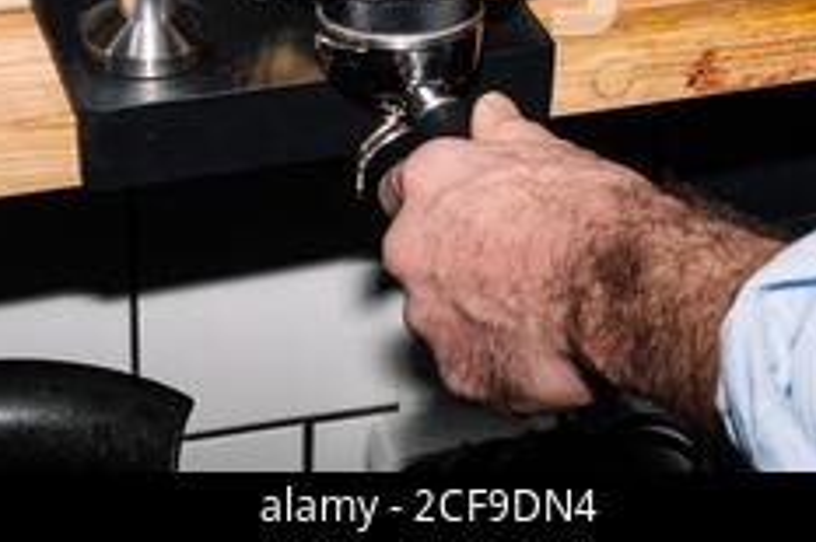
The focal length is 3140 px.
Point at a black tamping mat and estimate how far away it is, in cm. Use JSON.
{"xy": [232, 75], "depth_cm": 127.6}
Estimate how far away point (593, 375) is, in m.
1.222
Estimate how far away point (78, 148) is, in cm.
126.2
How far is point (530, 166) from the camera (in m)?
1.247
